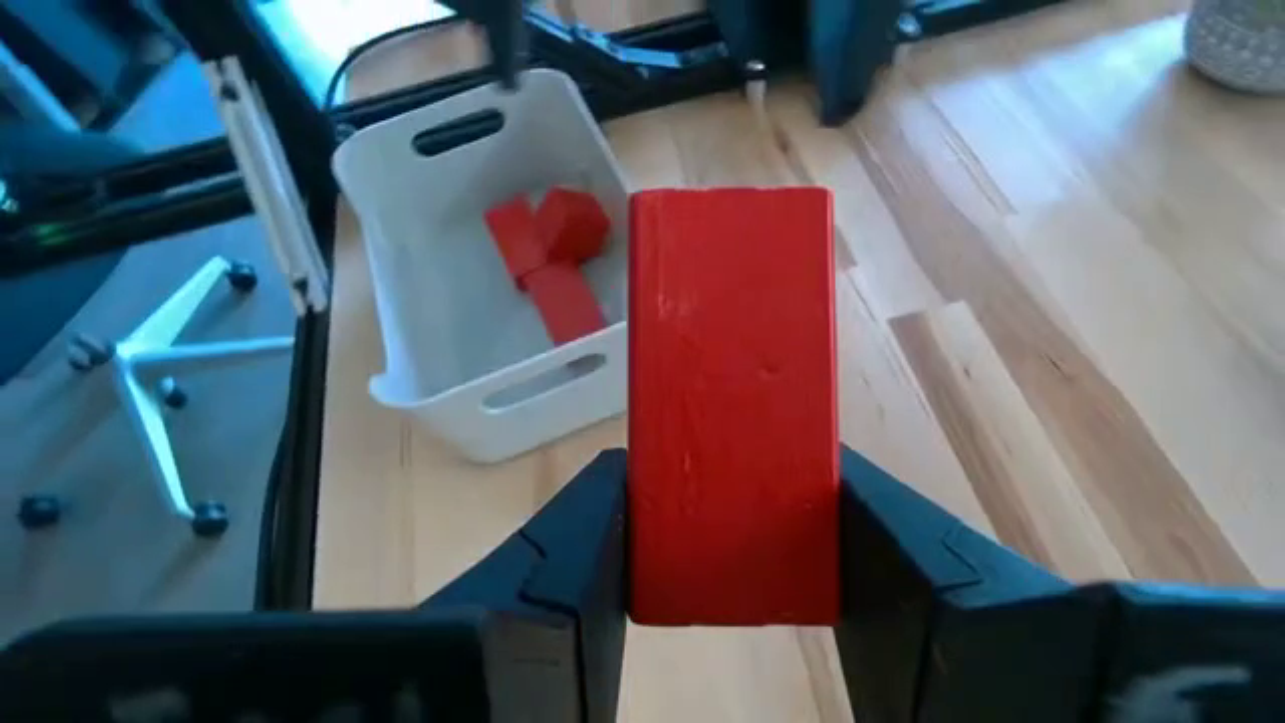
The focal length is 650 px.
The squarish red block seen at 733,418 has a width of 1.1 inches.
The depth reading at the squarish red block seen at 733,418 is 3.6 inches.
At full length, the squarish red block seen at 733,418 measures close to 2.4 inches.
